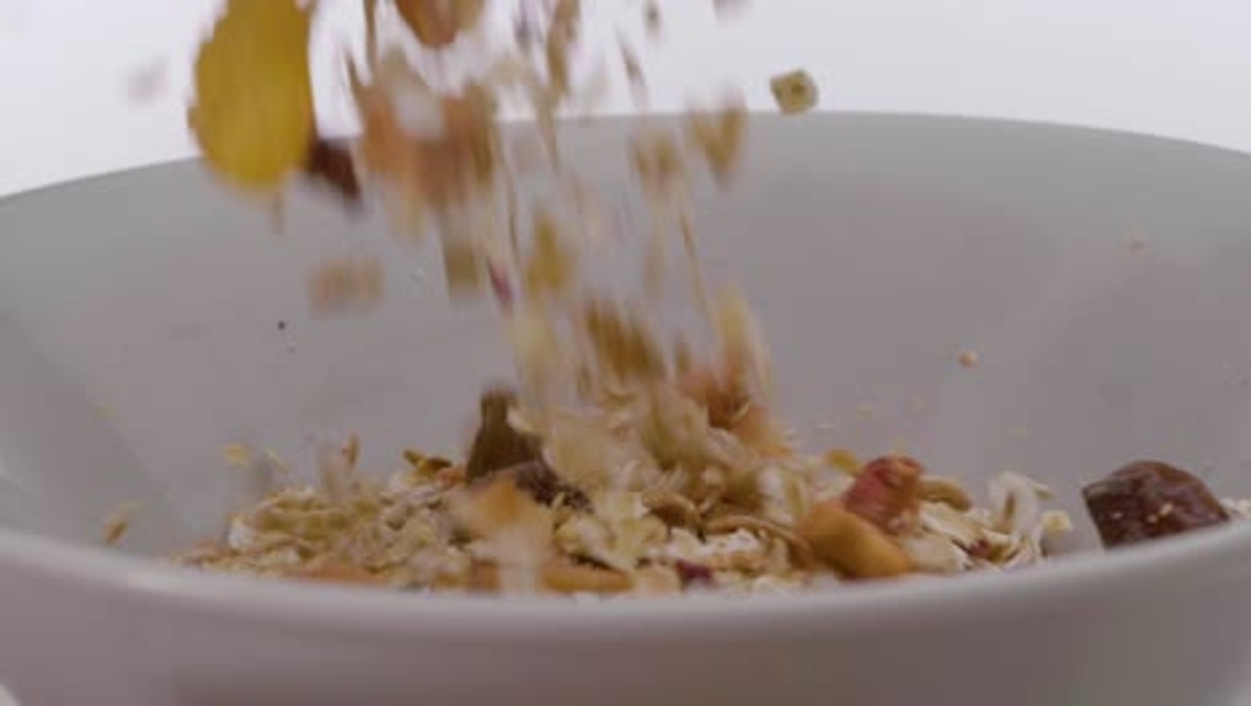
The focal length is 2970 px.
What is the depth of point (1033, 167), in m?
0.398
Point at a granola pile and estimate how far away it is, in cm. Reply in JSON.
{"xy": [626, 520], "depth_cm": 32.5}
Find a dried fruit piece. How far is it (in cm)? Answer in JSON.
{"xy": [1150, 504], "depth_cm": 34.1}
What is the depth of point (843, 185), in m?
0.400
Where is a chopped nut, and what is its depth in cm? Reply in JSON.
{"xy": [851, 544], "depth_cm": 31.6}
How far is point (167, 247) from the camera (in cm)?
37.9
